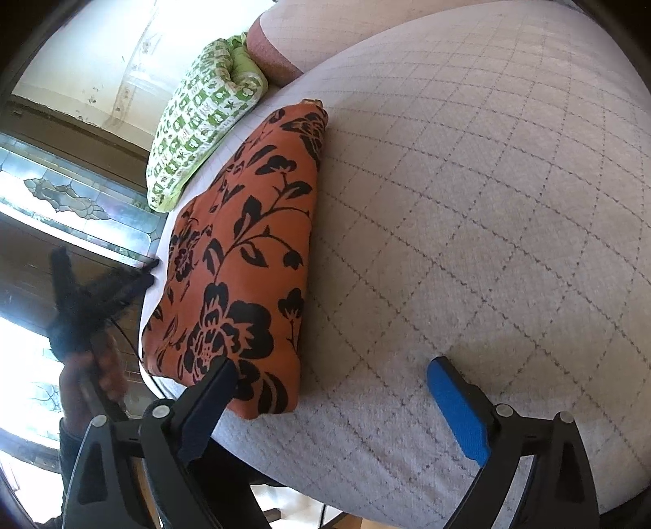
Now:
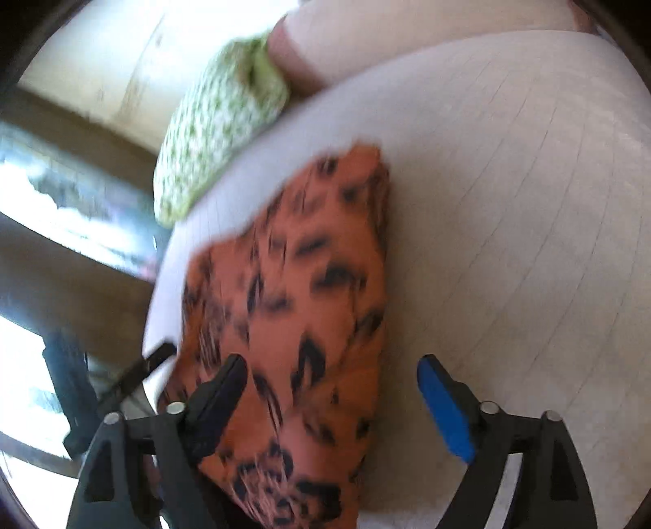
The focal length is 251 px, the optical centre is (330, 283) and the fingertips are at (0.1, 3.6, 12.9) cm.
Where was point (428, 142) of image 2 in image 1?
[368, 96]
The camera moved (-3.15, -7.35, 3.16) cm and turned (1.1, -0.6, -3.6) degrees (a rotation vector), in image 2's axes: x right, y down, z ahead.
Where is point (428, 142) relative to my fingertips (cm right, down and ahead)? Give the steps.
Same point in image 1: (368, 96)
Lens distortion: too large to triangulate
Depth ≈ 19.1 cm
Right of the camera ≈ 9.1 cm
Down from the camera ≈ -13.0 cm
Offset = (right, down, depth) - fingertips = (9.1, -13.0, 19.1) - (0.1, 3.6, 12.9) = (9.0, -16.6, 6.2) cm
Is that point where the fingertips would close? no
